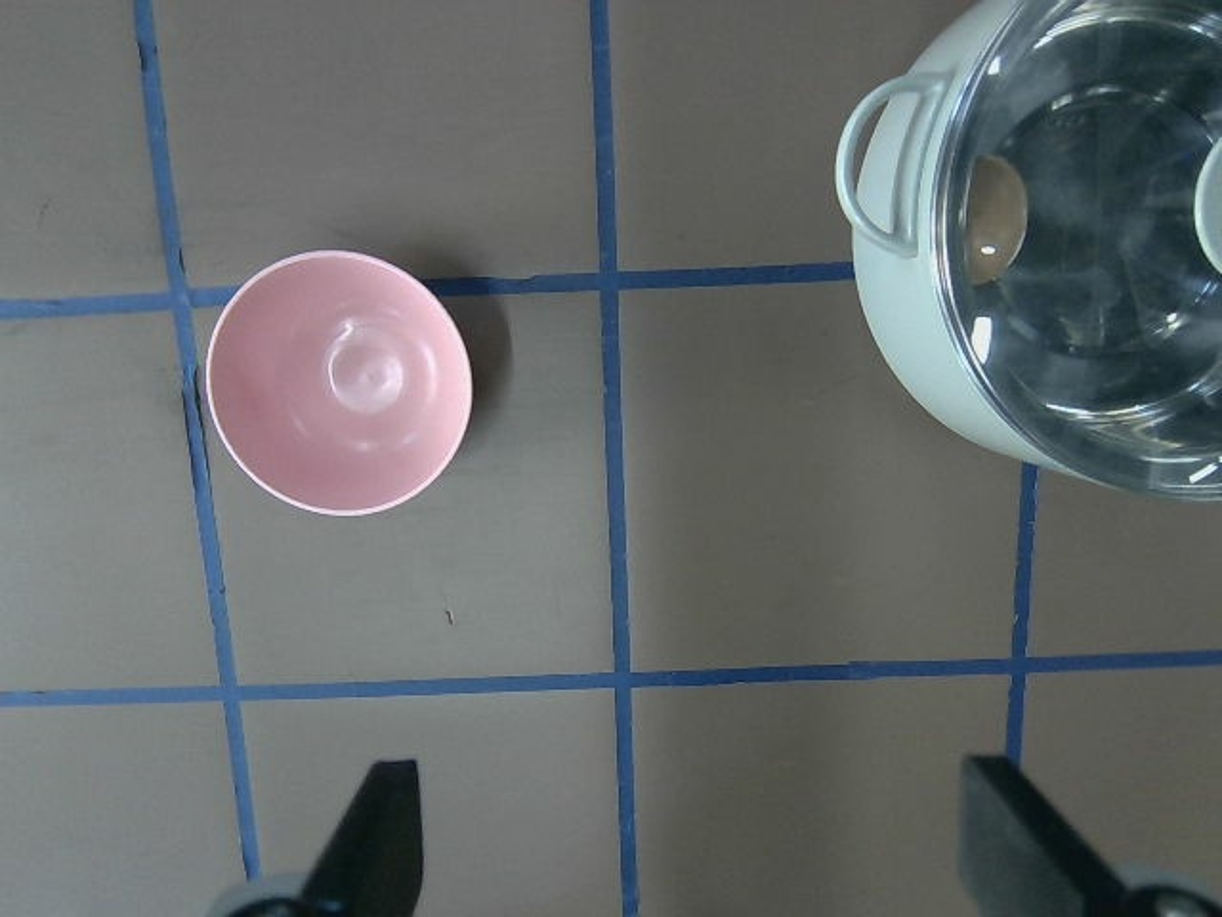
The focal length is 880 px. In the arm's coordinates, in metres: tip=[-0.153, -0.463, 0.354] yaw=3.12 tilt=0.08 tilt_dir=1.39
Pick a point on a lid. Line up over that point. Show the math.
Lid: pixel (1079, 163)
Spot straight below the gripper: (645, 448)
Offset right in the image ~ 0.221 m
Offset up in the image ~ 0.151 m
Image right, in the arm's axes = (cos(yaw), sin(yaw)) = (cos(3.12), sin(3.12)) = (-1.000, 0.022)
Image up, in the arm's axes = (-sin(yaw), cos(yaw)) = (-0.022, -1.000)
Move = offset right * image right + offset up * image up = 0.221 * (-1.000, 0.022) + 0.151 * (-0.022, -1.000) = (-0.224, -0.146) m
Target = tip + move = (-0.153, -0.463) + (-0.224, -0.146) = (-0.377, -0.609) m
Distance to move = sqrt((-0.224)**2 + (-0.146)**2) = 0.267 m
Lined up before moving (within 0.02 m)? 0.267 >= 0.02, so no
